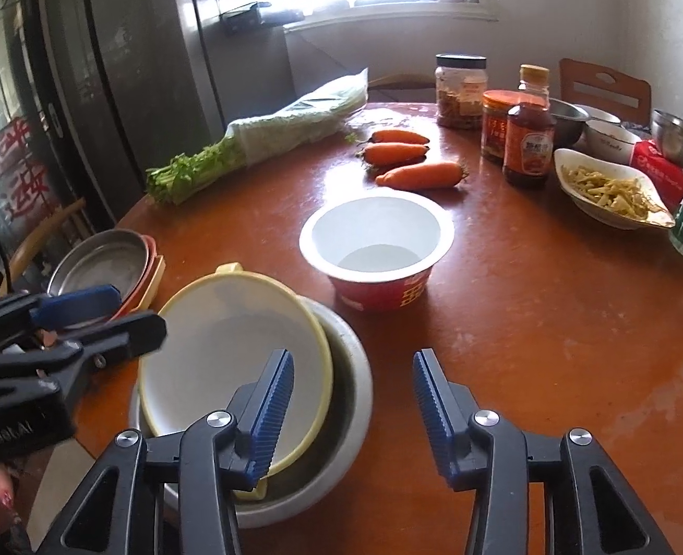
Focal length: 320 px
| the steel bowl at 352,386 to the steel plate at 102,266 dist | 32 centimeters |
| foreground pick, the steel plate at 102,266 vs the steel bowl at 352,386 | the steel bowl |
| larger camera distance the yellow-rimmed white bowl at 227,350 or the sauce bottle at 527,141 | the sauce bottle |
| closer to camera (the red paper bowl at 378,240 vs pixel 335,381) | pixel 335,381 |
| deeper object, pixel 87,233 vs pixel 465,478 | pixel 87,233 |
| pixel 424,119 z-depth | 58 centimeters |
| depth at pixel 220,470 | 6 centimeters |
